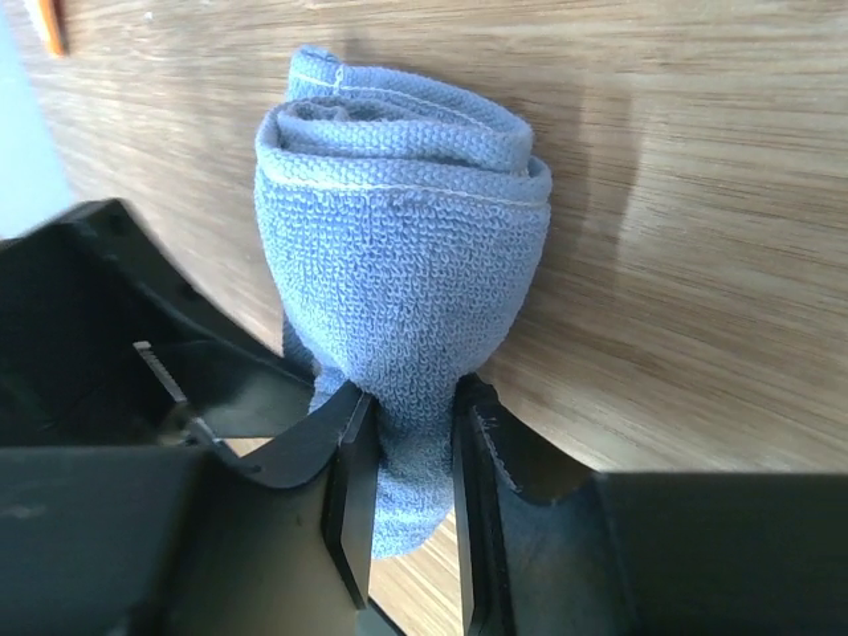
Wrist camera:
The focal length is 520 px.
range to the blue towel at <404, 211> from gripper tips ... 2.6 inches
